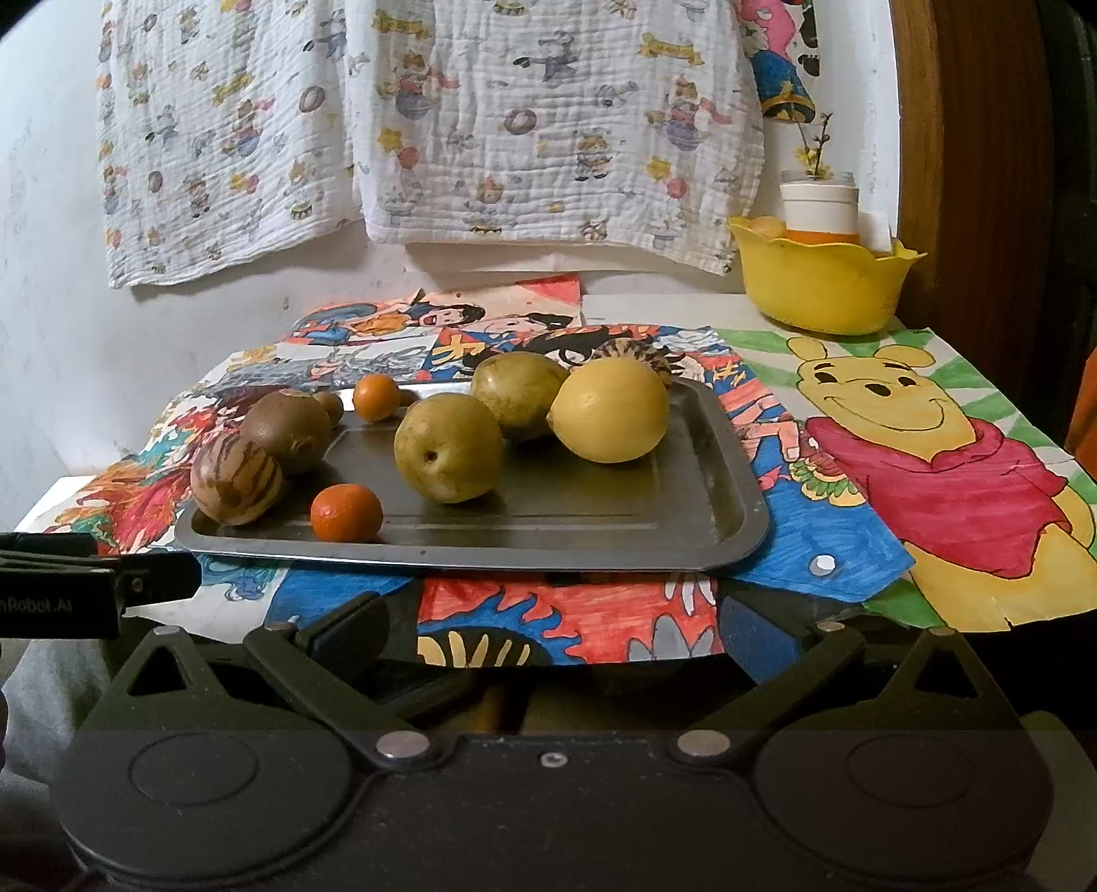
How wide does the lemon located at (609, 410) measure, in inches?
2.3 inches
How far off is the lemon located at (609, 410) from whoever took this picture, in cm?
25.4 centimeters
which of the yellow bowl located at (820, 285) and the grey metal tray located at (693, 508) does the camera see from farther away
the yellow bowl
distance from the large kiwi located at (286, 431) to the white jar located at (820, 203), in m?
0.485 meters
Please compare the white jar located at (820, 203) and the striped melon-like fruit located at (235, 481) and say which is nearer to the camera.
the striped melon-like fruit
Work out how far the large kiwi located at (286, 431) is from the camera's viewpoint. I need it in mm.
267 millimeters
